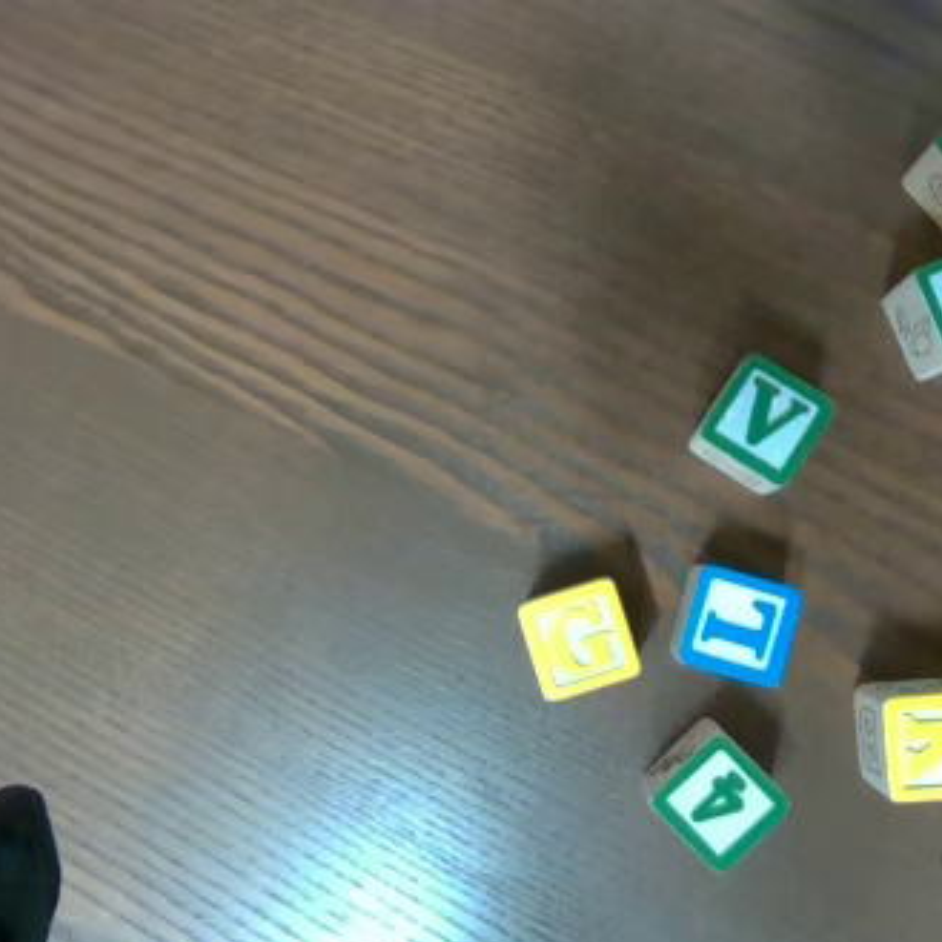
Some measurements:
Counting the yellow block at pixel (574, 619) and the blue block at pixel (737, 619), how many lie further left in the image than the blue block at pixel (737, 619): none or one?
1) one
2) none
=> 1)
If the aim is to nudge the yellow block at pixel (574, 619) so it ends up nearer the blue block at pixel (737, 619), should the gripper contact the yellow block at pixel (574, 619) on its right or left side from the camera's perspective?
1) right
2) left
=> 2)
